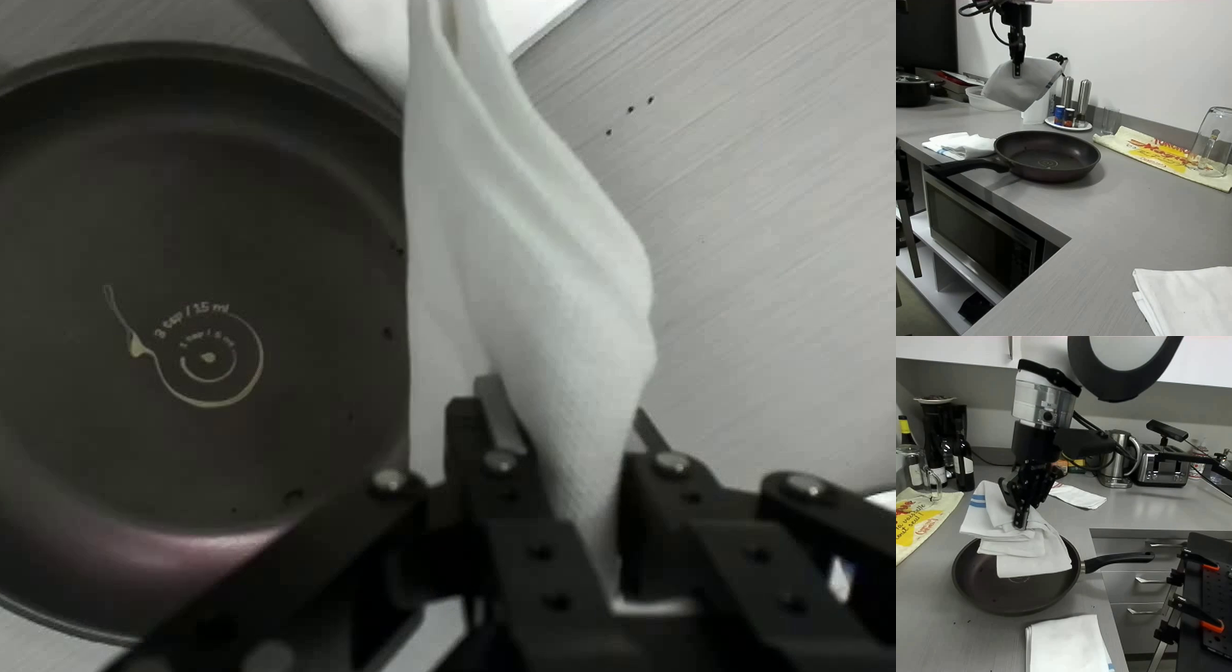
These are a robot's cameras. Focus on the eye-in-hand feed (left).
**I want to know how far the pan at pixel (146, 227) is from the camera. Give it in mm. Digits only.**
371

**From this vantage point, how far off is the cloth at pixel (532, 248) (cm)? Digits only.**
14.2

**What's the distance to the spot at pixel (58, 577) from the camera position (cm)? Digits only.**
39.1

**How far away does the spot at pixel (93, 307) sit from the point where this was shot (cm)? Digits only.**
38.1

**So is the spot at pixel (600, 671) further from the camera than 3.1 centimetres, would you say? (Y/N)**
Y

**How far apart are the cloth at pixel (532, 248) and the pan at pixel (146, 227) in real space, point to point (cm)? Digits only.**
28.5

